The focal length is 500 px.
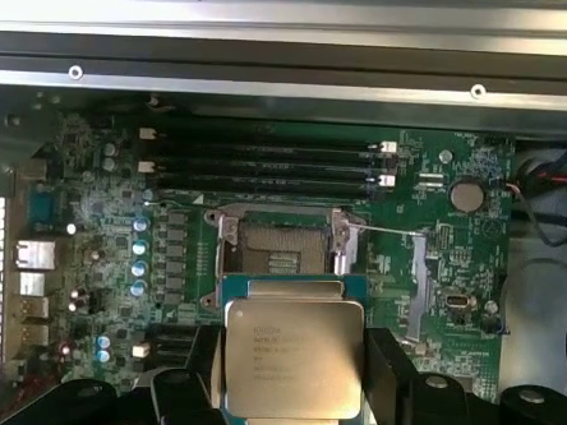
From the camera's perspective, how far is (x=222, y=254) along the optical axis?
12.75 inches

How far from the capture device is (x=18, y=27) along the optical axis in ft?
0.555

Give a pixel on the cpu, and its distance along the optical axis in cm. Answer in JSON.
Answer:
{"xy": [291, 364], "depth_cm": 13.8}

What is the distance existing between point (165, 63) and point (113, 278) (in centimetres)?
19.5

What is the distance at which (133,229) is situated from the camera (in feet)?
1.060

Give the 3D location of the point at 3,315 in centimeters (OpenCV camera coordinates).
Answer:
(-16.6, 6.1, 28.7)

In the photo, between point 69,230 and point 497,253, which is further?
point 497,253

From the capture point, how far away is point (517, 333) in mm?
346

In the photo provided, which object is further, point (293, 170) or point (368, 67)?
point (293, 170)

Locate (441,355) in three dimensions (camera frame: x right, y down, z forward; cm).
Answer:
(10.2, 9.3, 33.5)

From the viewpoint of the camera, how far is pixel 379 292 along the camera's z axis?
1.088 ft

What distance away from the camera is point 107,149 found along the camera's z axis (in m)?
0.314

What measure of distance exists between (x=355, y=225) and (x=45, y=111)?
7.52 inches

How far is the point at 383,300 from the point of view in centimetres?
33.2

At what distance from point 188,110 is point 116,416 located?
0.242m

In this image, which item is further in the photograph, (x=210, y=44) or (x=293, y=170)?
(x=293, y=170)

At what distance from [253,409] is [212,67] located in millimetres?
110

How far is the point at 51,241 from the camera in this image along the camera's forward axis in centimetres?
29.4
